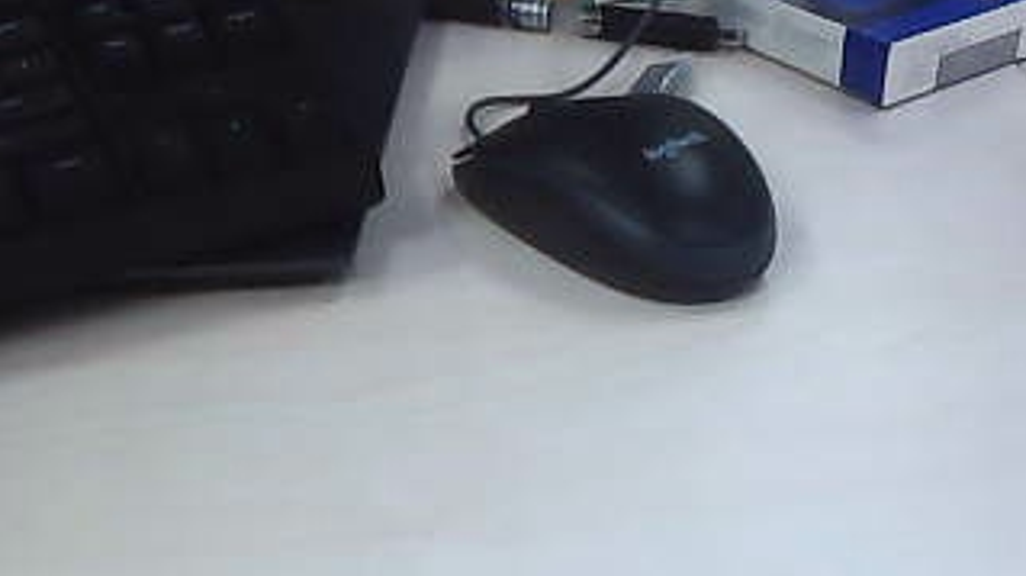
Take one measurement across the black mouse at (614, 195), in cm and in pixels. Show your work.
True span ≈ 6.0 cm
Opposite edges: (561, 266), (687, 100)
Span in pixels = sqrt((687 - 561)^2 + (266 - 100)^2) = 208 px
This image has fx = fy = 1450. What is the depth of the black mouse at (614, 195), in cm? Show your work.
Distance from the camera = focal length * true span / span in pixels = 1450 * 6.0 / 208 = 41.8 cm
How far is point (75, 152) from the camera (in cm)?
39.3
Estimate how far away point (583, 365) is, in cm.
37.7
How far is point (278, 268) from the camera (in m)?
0.41
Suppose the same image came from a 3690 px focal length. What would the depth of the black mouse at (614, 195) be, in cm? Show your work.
Distance from the camera = focal length * true span / span in pixels = 3690 * 6.0 / 208 = 106.4 cm
